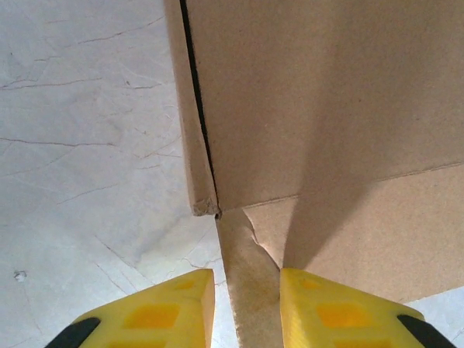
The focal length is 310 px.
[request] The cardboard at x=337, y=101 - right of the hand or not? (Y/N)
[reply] Y
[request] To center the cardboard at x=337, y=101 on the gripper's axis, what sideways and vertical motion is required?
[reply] The gripper should go 2.6 centimeters right and 5.2 centimeters up.
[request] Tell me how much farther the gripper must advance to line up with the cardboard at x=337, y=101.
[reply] Around 1.9 centimeters forward.
